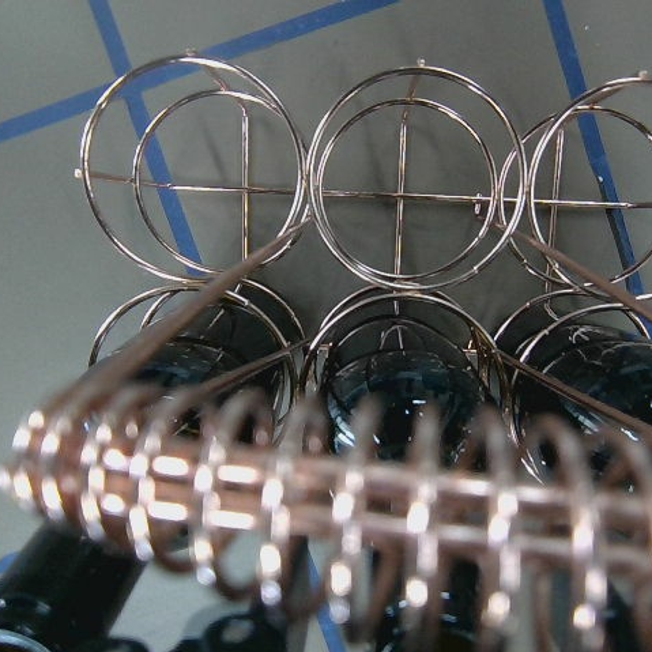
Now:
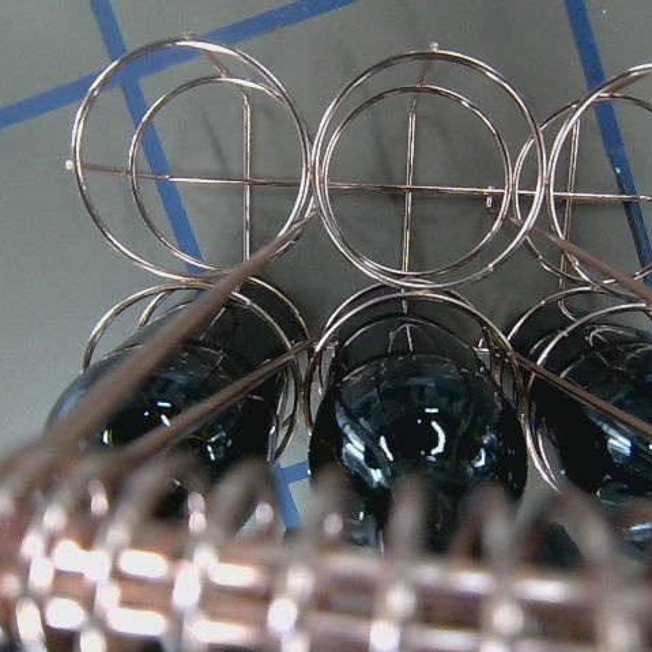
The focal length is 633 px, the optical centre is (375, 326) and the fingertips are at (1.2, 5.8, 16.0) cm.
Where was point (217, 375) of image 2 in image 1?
[217, 370]
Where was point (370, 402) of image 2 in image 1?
[361, 394]
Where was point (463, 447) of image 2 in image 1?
[448, 434]
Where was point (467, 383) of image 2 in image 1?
[453, 377]
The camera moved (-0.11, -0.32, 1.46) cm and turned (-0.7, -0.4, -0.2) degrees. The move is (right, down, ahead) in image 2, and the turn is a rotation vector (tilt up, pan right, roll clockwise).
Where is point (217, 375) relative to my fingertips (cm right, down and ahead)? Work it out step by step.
Same point in image 1: (217, 370)
Lens distortion: small
Corrected for the turn = (217, 370) rotated by (0.7, 0.4, 0.2) degrees = (222, 362)
Shift in y = 362 - 375 = -13 px
Pixels from centre = 362 - 326 = 36 px
Depth = (focal length * move down - pixels from centre * move ahead) / shift = (633 * (-0.32) - 36 * 1.46) / (-13) = (-202.56 - 52.56) / (-13) = -255.12 / (-13) = 19.6 cm
Right of the camera = (x - centre x) * depth / focal length = (217 - 375) * 19.6 / 633 = -4.9 cm
Down from the camera = (y - centre y) * depth / focal length = (375 - 326) * 19.6 / 633 = 1.5 cm
Offset = (right, down, depth) - fingertips = (-4.9, 1.5, 19.6) - (1.2, 5.8, 16.0) = (-6.1, -4.3, 3.6) cm
Would closing now pinch that exact spot? no
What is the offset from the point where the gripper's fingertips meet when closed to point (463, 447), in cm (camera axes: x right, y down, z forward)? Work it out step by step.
Same point in image 1: (448, 434)
Lens distortion: small, but the point shifts too little to triangulate reliably
Depth ~ 18.2 cm
Right of the camera = (x - centre x) * depth / focal length = (463 - 375) * 18.2 / 633 = 2.5 cm
Down from the camera = (y - centre y) * depth / focal length = (447 - 326) * 18.2 / 633 = 3.5 cm
Offset = (right, down, depth) - fingertips = (2.5, 3.5, 18.2) - (1.2, 5.8, 16.0) = (1.3, -2.3, 2.2) cm
Would closing now pinch that exact spot? no
